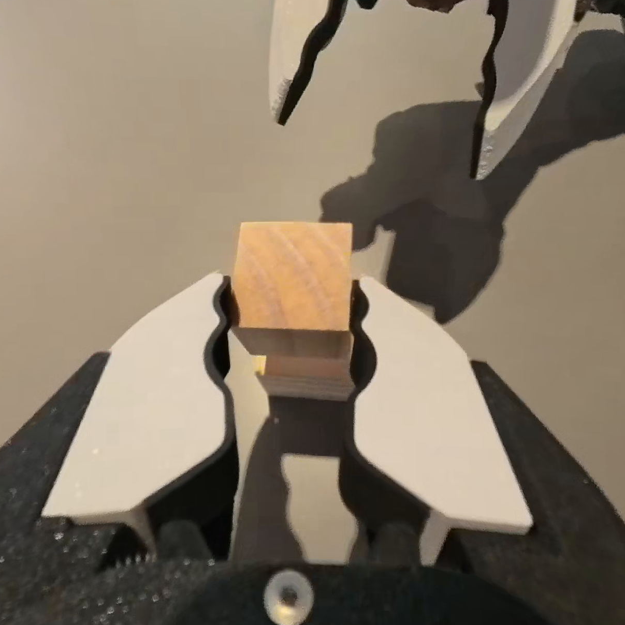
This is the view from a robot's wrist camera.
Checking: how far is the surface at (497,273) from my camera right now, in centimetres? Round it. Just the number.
27
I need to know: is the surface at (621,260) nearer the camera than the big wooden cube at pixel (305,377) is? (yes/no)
no
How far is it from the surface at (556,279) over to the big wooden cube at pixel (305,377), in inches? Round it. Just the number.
7
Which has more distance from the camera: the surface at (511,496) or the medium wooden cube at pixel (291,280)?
medium wooden cube at pixel (291,280)
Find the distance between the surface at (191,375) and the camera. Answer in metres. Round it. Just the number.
0.08
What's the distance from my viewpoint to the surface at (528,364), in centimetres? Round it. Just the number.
25
